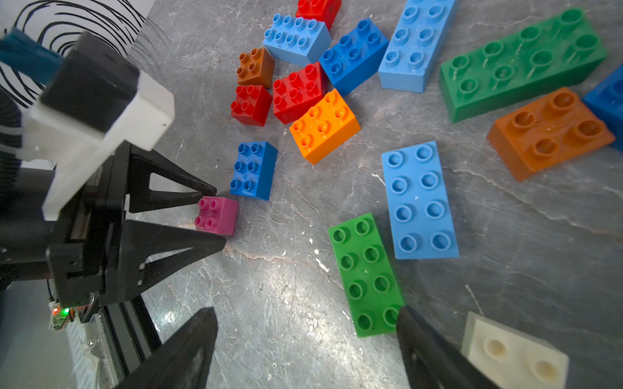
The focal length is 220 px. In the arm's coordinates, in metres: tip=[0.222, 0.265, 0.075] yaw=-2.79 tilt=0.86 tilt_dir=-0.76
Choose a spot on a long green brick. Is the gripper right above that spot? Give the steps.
Long green brick: at (365, 275)
Going straight down, the gripper lands at: (341, 302)
Offset right in the picture ≈ 0.015 m
Offset up in the picture ≈ 0.015 m
Picture right, in the arm's axes = (cos(yaw), sin(yaw)) = (cos(-2.79), sin(-2.79)) = (-0.939, -0.344)
Picture up, in the arm's axes = (-sin(yaw), cos(yaw)) = (0.344, -0.939)
Move = offset right × picture right + offset up × picture up = 0.015 × (-0.939, -0.344) + 0.015 × (0.344, -0.939) = (-0.009, -0.019) m
New position = tip + move = (0.222, 0.265) + (-0.009, -0.019) = (0.213, 0.246) m
Distance to move = √((-0.009)² + (-0.019)²) = 0.021 m
Lined up (within 0.02 m)? 0.021 ≥ 0.02, so no
